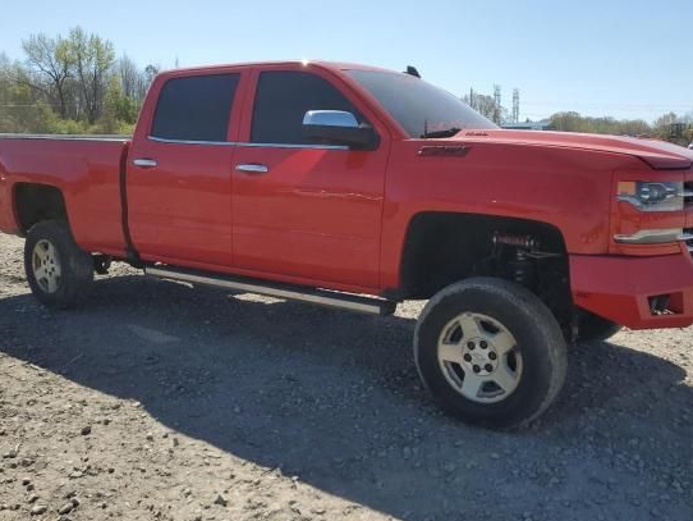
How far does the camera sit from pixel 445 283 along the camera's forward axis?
443 centimetres

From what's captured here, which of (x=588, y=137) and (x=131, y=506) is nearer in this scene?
(x=131, y=506)

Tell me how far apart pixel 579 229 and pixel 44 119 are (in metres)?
67.1

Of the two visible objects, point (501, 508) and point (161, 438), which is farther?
point (161, 438)

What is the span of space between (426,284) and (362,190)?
78 cm

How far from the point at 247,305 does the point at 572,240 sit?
3549mm

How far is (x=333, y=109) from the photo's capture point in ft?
14.3

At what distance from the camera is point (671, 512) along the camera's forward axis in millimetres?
2883

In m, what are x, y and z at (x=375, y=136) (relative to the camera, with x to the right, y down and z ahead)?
(0.17, -0.75, 4.01)

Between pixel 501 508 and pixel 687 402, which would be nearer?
pixel 501 508

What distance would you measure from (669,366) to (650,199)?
1.80 m

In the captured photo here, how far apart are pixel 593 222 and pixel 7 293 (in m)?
5.70

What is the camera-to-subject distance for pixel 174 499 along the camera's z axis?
2999 millimetres

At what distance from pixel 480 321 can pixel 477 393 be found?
39 centimetres

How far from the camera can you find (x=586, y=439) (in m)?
3.53

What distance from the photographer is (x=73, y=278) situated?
585cm

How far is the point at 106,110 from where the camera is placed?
6656 cm

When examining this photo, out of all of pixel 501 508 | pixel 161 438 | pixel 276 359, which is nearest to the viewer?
pixel 501 508

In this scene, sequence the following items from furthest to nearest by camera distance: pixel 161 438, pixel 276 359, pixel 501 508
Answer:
pixel 276 359 > pixel 161 438 > pixel 501 508

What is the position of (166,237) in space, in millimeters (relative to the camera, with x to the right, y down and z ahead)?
(-1378, -177, 5106)

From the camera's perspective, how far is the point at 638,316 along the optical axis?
3259 millimetres

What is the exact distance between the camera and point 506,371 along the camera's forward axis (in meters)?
3.62

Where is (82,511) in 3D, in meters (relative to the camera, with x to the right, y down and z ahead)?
(-1.14, 1.08, 2.91)
